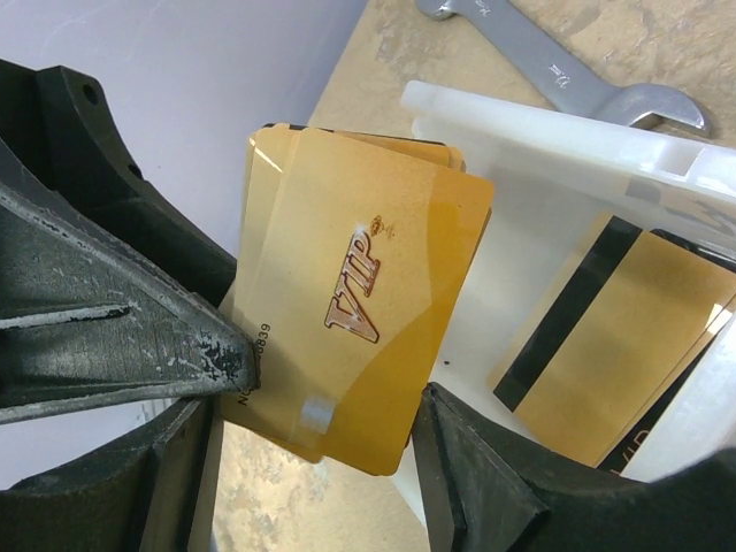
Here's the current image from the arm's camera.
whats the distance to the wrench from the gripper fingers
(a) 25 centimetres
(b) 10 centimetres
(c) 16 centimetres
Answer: (c)
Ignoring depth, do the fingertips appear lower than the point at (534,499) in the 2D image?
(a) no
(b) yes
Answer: (a)
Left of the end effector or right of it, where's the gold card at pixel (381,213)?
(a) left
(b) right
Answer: (b)
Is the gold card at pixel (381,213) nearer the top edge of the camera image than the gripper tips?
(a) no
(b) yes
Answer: (b)
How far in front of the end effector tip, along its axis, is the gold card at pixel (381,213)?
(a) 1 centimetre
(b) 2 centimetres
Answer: (b)
